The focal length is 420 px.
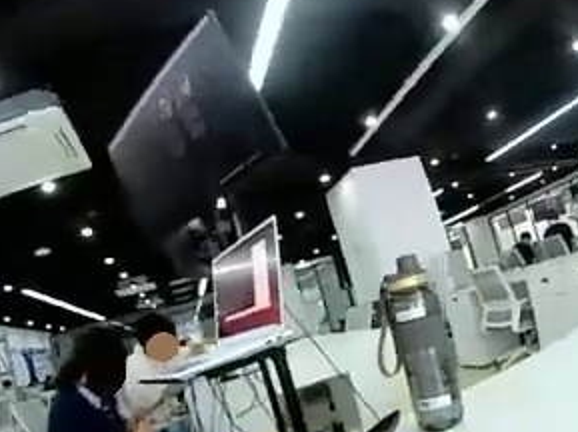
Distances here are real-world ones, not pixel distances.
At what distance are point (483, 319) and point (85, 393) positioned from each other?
3139 mm

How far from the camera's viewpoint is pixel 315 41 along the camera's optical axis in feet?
9.53

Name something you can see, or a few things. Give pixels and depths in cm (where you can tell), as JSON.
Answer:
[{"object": "dark water bottle", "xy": [423, 345]}, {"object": "open laptop", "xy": [247, 285], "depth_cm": 95.9}]

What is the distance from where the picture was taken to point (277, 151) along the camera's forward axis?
80.5cm

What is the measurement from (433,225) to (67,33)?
13.589 ft

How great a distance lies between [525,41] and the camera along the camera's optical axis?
3185 millimetres

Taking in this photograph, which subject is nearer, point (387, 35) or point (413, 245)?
point (387, 35)

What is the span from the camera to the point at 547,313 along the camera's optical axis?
253.5cm

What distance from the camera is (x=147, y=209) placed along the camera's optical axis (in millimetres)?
1172

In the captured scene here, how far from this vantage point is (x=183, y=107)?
3.114 ft

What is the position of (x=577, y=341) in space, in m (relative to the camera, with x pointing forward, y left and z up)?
(0.679, -0.587, -0.219)

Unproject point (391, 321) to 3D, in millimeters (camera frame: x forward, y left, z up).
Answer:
(559, -143, -141)

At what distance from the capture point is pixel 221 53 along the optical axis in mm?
832

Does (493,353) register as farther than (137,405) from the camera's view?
Yes

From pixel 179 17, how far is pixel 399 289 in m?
2.30

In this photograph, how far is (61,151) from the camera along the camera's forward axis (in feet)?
8.87

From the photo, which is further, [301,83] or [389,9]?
[301,83]

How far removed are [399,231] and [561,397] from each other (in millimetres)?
4369
